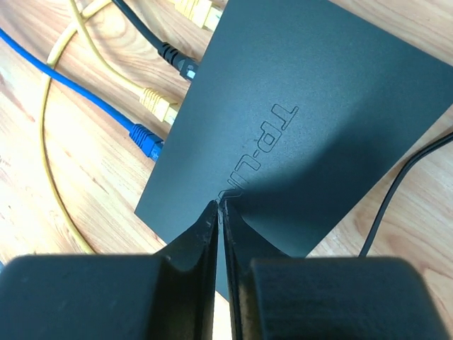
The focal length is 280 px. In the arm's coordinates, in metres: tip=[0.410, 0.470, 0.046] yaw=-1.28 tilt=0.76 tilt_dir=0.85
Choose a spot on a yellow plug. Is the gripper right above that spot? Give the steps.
Yellow plug: pixel (164, 108)
Spot straight below the gripper: (240, 192)
Offset right in the image ≈ -0.041 m
Offset up in the image ≈ 0.052 m
Image right, in the arm's axes = (cos(yaw), sin(yaw)) = (cos(-1.28), sin(-1.28)) = (0.287, -0.958)
Image up, in the arm's axes = (-sin(yaw), cos(yaw)) = (0.958, 0.287)
Move = offset right × image right + offset up × image up = -0.041 × (0.287, -0.958) + 0.052 × (0.958, 0.287) = (0.038, 0.054) m
Goal = tip + move = (0.410, 0.470) + (0.038, 0.054) = (0.448, 0.524) m
Length of the move = √(0.038² + 0.054²) = 0.066 m
Lined up (within 0.02 m)? 0.066 ≥ 0.02, so no
